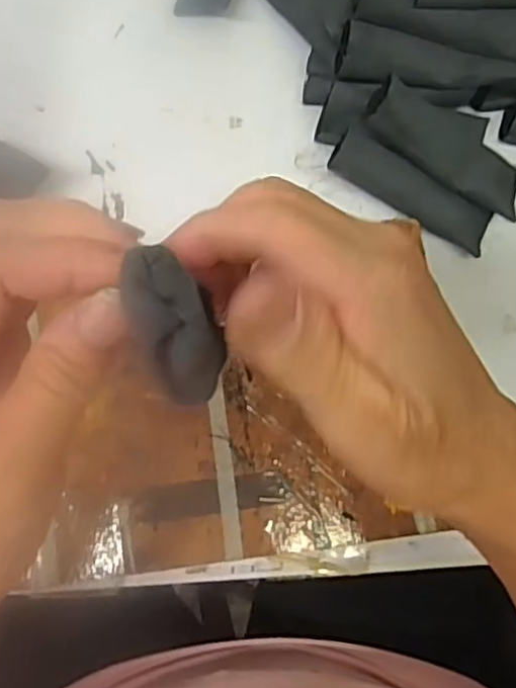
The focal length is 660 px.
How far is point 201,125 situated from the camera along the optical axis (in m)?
0.415

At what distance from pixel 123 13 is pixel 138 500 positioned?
316 millimetres

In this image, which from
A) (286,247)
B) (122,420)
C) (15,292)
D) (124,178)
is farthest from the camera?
(124,178)

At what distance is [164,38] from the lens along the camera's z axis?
0.423m

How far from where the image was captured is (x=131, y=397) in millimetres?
364

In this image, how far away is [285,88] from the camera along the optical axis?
0.417 meters

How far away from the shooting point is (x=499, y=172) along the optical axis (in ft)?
1.298

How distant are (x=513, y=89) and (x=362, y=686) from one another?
1.167 feet

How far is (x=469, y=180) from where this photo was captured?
0.388 m

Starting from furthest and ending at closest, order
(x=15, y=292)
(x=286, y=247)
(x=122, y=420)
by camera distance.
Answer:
(x=122, y=420) > (x=286, y=247) > (x=15, y=292)

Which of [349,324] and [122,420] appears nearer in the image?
[349,324]

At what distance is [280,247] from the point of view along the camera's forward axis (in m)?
0.171

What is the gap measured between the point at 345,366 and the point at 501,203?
27.6 centimetres

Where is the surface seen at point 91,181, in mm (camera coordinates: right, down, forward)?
(-105, -103, 400)

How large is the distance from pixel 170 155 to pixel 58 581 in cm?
25.7

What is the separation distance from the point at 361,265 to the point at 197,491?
229 millimetres

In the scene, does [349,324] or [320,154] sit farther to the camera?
[320,154]

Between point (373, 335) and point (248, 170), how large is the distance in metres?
0.269

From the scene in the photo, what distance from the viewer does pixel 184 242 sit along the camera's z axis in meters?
0.184

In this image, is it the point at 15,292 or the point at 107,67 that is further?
the point at 107,67

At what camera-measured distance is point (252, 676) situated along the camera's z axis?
0.358 metres

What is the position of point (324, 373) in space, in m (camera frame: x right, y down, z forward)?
(0.016, 0.007, 0.161)

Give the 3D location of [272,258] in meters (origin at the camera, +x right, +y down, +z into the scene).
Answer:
(0.004, -0.023, 0.172)
